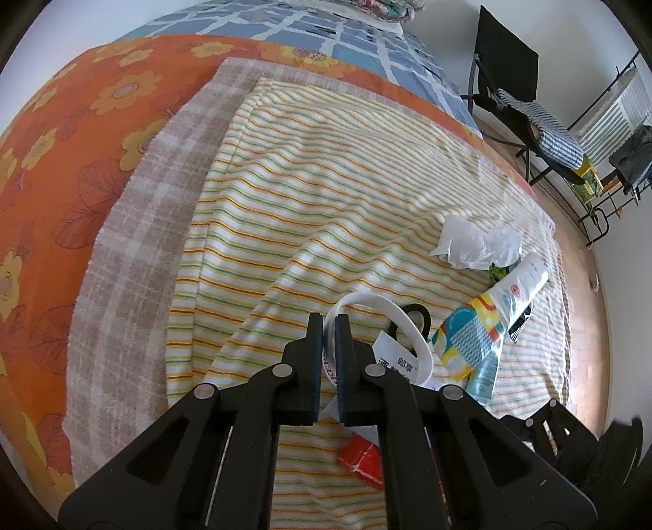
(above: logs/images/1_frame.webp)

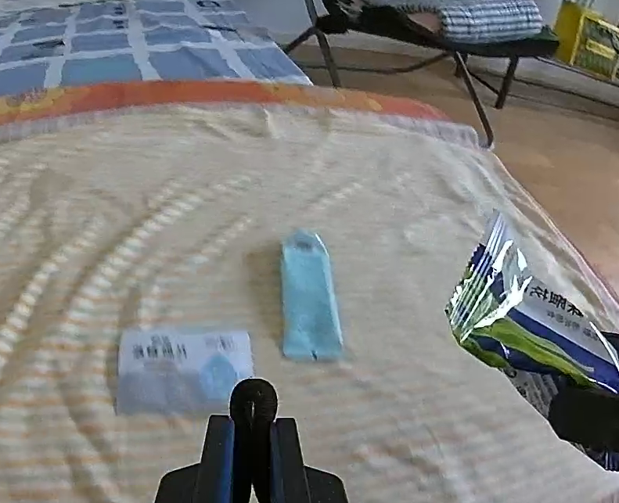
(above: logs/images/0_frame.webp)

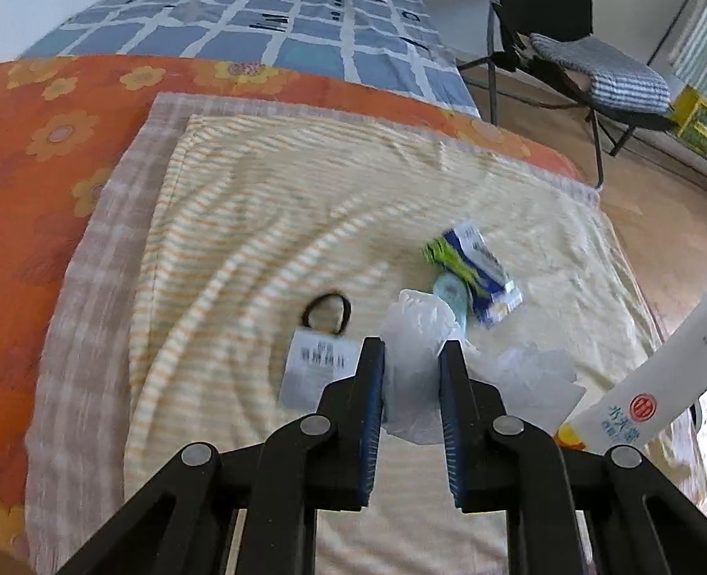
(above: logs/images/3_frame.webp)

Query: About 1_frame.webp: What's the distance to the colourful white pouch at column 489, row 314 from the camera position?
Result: It's roughly 0.154 m from the lens.
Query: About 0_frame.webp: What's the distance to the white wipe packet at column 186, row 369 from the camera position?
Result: The depth is 0.254 m.
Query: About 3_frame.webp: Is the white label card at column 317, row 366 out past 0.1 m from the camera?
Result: Yes
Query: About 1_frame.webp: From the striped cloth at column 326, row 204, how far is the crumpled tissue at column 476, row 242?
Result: I get 0.122 m.
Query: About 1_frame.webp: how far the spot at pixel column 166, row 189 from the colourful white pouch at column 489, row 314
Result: Just about 0.248 m.
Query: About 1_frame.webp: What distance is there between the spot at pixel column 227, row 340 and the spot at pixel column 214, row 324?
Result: Approximately 0.011 m.
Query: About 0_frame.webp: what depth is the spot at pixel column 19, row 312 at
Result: Somewhere near 0.257 m.
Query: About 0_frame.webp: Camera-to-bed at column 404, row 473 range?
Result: Looks like 0.240 m.
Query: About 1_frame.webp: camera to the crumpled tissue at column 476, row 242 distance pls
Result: Around 0.173 m.
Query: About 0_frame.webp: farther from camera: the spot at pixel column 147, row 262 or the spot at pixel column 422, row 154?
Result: The spot at pixel column 422, row 154, it's more distant.
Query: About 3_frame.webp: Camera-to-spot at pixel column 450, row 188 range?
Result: 0.421 m.
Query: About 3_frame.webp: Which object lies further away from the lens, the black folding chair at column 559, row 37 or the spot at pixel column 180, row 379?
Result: The black folding chair at column 559, row 37.
